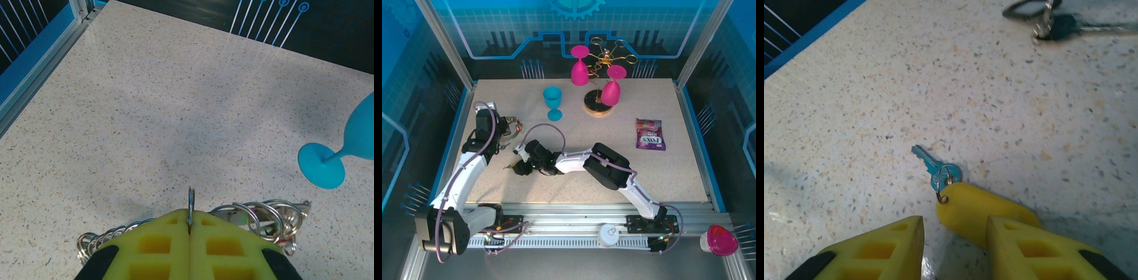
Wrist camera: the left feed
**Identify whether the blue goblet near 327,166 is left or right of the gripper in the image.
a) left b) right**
b)

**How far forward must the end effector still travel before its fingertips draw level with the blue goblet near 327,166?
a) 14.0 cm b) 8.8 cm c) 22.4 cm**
c)

